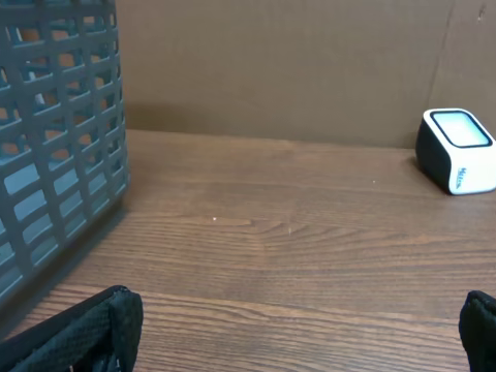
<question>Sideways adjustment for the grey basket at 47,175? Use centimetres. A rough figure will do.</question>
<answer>That's 19 centimetres left.</answer>
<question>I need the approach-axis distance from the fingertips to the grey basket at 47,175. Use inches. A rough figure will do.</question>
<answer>Roughly 6 inches ahead of the tips.</answer>
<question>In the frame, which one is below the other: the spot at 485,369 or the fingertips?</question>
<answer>In the frame, the spot at 485,369 is below the fingertips.</answer>
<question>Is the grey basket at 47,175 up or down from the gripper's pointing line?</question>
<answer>Move the gripper down.</answer>
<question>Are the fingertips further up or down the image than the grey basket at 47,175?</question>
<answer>The fingertips are further down in the image.</answer>
